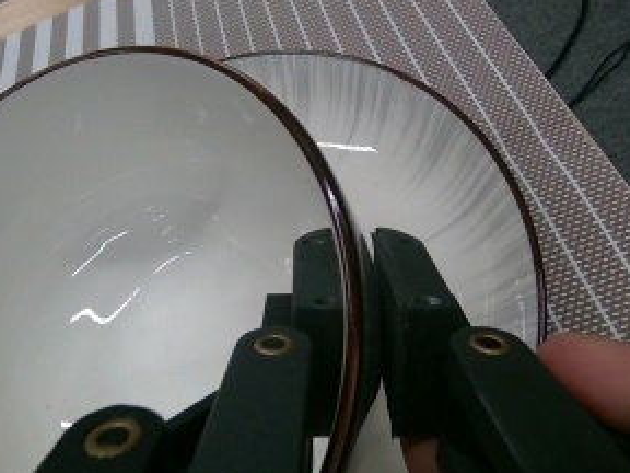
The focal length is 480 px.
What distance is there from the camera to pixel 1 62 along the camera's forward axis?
0.959 ft

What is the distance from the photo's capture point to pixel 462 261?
0.138m

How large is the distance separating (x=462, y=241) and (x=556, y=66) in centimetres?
103.8

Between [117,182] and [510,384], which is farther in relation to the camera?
[117,182]

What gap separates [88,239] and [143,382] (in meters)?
0.058

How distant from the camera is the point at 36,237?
178 mm

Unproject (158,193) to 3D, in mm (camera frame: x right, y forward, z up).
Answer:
(-59, 179, 16)

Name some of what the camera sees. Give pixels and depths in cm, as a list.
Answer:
- plate [445,185]: 14.7 cm
- small bowl [92,296]: 18.3 cm

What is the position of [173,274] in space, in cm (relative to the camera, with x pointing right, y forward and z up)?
(-5.3, 18.0, -1.5)

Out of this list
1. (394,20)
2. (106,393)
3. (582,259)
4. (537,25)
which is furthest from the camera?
(537,25)

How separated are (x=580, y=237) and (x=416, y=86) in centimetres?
6.9

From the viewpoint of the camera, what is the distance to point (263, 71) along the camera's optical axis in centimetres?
17.7

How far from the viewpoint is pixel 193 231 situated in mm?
180

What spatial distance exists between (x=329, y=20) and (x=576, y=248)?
153 mm

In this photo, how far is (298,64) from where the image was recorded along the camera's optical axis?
0.565 ft

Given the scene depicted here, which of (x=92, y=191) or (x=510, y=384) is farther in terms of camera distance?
(x=92, y=191)

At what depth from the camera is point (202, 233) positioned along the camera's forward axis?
0.587 ft

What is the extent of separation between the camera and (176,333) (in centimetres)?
17.2
